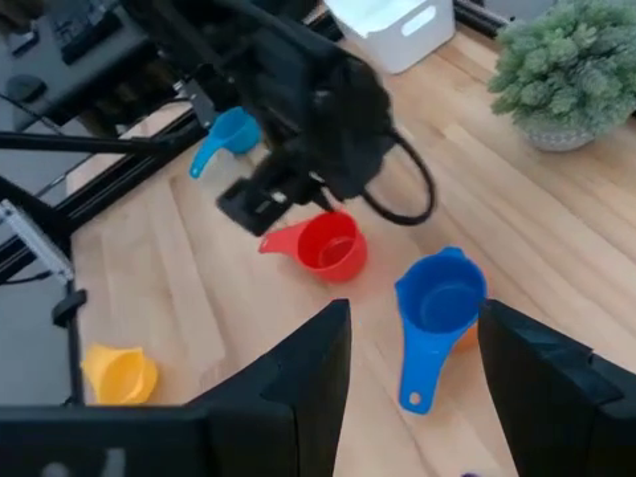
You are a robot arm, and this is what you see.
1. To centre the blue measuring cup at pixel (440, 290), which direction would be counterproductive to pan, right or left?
Left.
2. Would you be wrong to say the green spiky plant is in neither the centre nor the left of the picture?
No.
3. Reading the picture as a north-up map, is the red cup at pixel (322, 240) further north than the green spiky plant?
No.
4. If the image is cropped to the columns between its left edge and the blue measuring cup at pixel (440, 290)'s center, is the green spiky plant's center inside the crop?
No.
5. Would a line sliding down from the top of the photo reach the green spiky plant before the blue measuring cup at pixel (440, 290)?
Yes.
